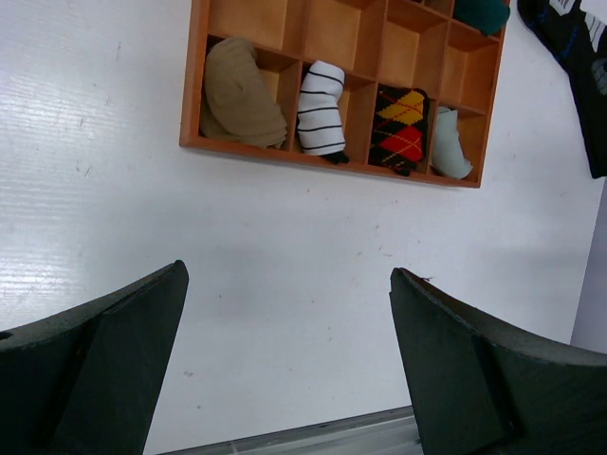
* **jaw tip to the wooden tray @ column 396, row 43 distance:** 36.7 centimetres
